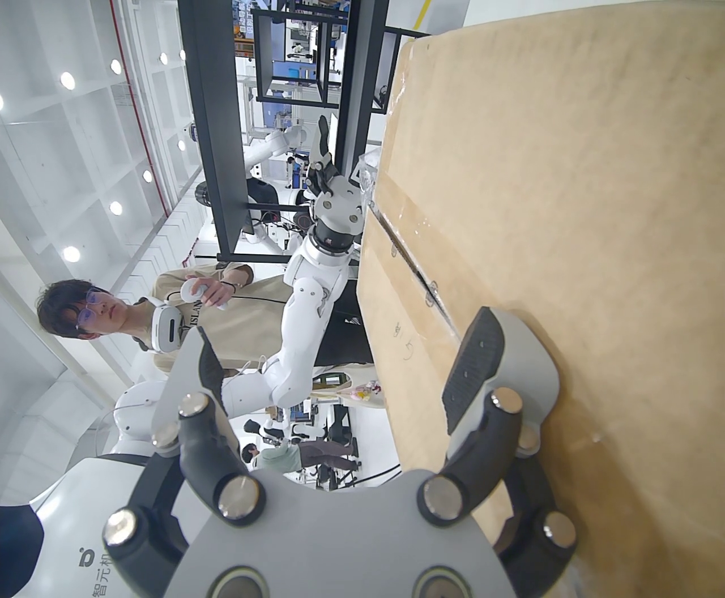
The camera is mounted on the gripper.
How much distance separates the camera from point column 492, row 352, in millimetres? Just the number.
87
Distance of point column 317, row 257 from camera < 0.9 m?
yes
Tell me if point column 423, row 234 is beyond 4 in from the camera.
yes
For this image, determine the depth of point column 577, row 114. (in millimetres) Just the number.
72
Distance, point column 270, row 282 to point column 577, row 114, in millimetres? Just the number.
916
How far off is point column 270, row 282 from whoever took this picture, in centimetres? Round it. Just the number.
92
